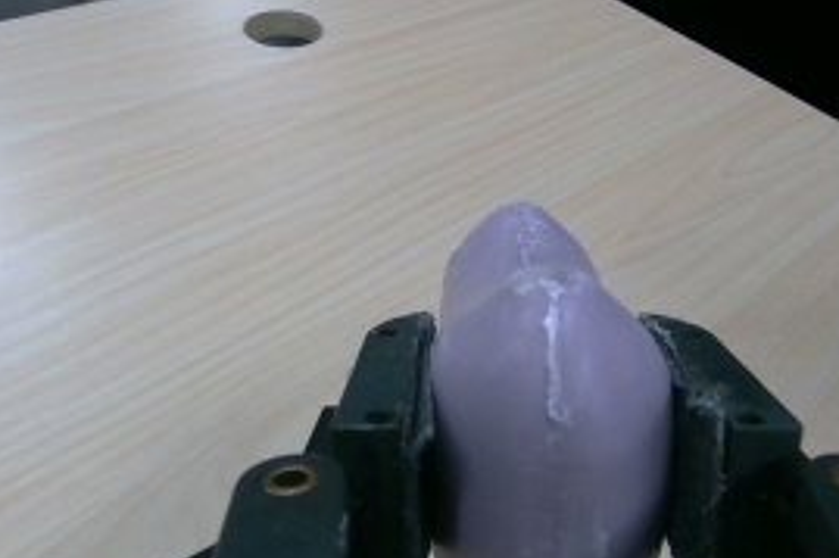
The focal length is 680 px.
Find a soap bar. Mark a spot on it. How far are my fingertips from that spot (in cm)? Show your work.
Where the fingertips would meet: pixel (538, 366), depth ≈ 11.4 cm
Soap bar: pixel (547, 462), depth ≈ 7.1 cm
Forward = object depth - fingertip depth = 7.1 - 11.4 = -4.3 cm
Right of the fingertips ≈ -0.3 cm
Down from the fingertips ≈ 0.7 cm
Straight-line distance = √(forward² + right² + down²) = √((-4.3)² + (-0.3)² + 0.7²) = 4.4 cm
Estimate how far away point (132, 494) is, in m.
0.225
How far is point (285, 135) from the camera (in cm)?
37.1
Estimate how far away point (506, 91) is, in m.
0.437
